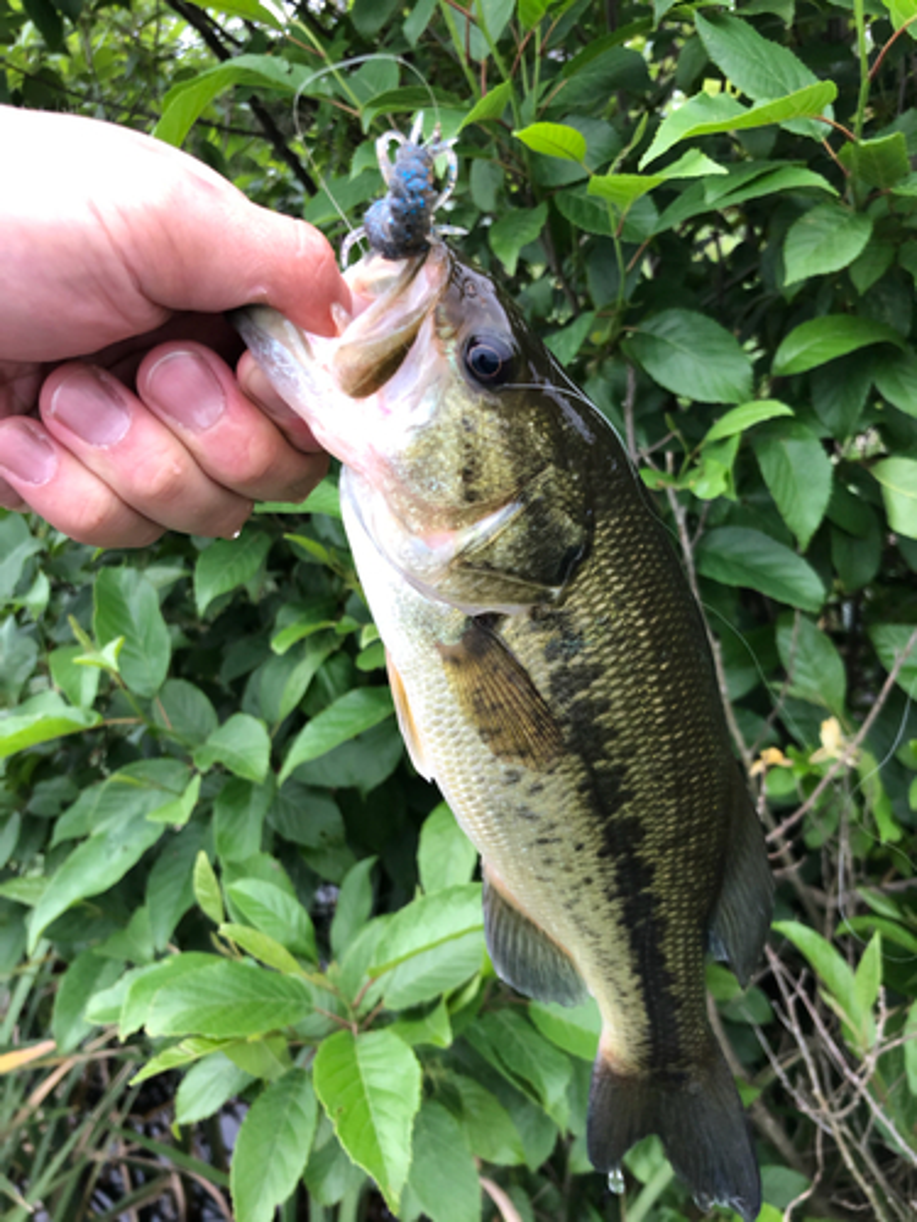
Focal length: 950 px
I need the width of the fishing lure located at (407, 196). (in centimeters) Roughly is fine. about 2cm
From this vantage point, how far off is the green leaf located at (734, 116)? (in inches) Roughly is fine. about 10in
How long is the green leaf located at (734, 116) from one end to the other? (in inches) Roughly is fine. about 2in
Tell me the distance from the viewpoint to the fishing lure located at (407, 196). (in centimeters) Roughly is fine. about 20cm
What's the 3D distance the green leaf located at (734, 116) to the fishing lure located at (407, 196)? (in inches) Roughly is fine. about 5in
